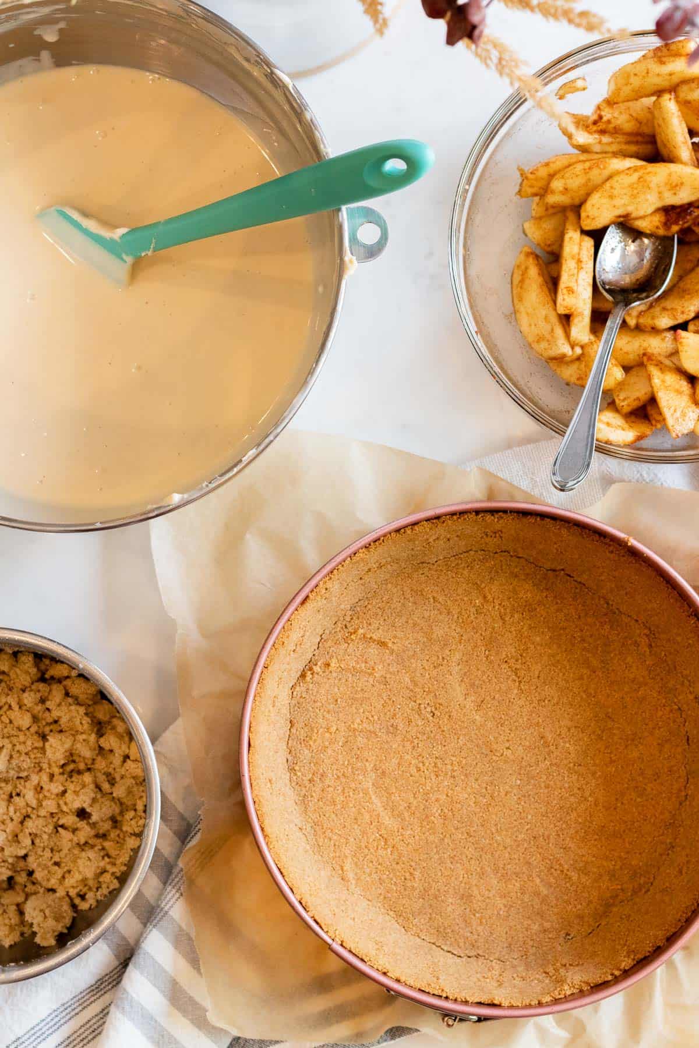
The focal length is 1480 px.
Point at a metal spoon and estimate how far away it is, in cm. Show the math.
Location: (627, 289)
Opposite edges: (562, 491), (643, 233)
Apparent size = sqrt((643 - 562)^2 + (491 - 233)^2) = 270 px
True size ≈ 14.3 cm
Distance from the camera = focal length * true size / apparent size = 1480 * 14.3 / 270 = 78.4 cm
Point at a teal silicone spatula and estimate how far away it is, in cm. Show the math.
Location: (244, 208)
Opposite edges: (65, 251), (433, 157)
Apparent size = sqrt((433 - 65)^2 + (251 - 157)^2) = 380 px
True size ≈ 17.1 cm
Distance from the camera = focal length * true size / apparent size = 1480 * 17.1 / 380 = 66.6 cm
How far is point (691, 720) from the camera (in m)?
0.817
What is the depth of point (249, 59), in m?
0.721
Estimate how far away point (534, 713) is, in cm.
82.0
